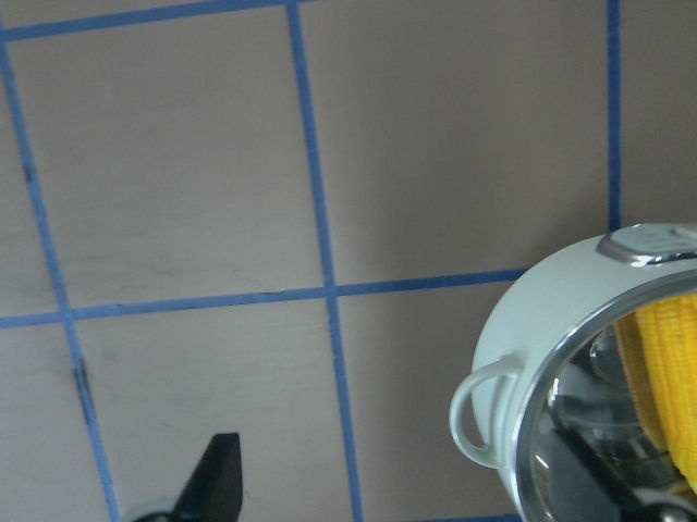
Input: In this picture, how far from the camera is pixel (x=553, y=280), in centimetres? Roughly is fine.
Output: 34 cm
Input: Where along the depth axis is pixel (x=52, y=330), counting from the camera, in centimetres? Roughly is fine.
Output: 45 cm
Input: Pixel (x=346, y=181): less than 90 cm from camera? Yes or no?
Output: Yes
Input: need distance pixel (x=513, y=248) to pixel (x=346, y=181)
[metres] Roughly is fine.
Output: 0.15 m
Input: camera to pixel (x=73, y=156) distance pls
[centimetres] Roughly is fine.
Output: 41 cm
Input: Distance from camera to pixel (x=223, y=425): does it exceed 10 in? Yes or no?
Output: Yes
